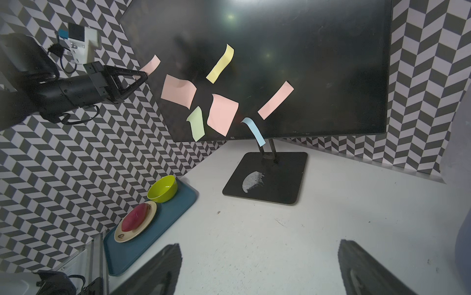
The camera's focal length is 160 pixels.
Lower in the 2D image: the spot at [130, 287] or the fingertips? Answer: In the 2D image, the spot at [130, 287] appears lower than the fingertips.
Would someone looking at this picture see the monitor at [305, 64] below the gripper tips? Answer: No.
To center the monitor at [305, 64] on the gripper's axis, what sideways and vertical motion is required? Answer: It's 0.087 m right and 0.090 m up in the gripper's frame.
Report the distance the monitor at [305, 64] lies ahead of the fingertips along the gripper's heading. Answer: It's 0.218 m.
